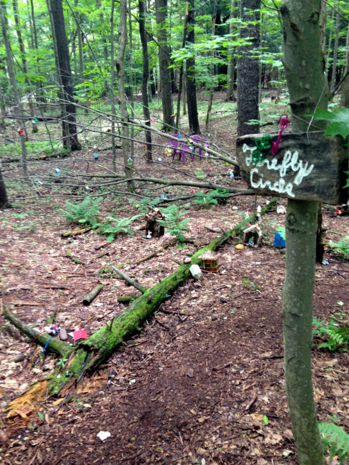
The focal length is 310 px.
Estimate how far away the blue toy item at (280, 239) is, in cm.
505.5
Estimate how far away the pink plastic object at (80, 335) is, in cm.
333.0
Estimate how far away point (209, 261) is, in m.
4.508
